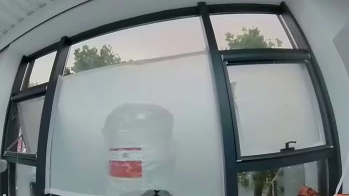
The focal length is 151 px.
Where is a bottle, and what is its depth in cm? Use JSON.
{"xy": [137, 144], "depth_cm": 50.0}
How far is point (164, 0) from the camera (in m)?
1.32
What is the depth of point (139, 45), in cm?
145.5
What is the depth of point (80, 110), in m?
1.39
